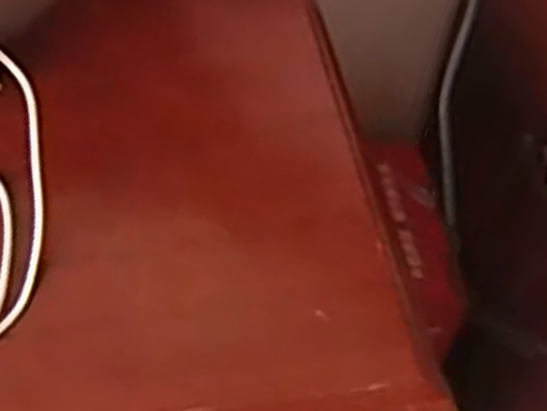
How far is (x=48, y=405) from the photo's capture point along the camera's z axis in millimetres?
415

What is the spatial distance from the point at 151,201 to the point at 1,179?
7.4cm

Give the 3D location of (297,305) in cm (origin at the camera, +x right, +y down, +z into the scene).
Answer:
(1.0, 4.5, 44.9)

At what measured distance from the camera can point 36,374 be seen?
423 millimetres

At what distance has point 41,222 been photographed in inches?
17.88

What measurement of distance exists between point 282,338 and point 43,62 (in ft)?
0.627

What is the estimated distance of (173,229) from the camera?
0.466m

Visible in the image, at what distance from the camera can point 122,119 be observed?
500mm

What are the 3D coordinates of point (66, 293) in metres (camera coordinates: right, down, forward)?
(-0.095, 0.040, 0.445)

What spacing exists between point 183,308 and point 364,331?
8.1cm

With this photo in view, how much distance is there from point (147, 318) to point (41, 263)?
2.18 inches

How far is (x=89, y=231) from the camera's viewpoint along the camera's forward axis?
45.9cm

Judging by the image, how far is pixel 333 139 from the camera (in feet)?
1.646

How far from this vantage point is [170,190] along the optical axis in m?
0.477

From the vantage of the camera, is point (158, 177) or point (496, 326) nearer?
point (158, 177)

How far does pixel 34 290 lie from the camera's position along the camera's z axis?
441 millimetres

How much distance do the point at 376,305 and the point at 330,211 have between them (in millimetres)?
54

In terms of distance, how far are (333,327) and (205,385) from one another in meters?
0.063

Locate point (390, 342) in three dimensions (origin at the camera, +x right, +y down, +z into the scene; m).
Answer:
(0.049, 0.059, 0.442)
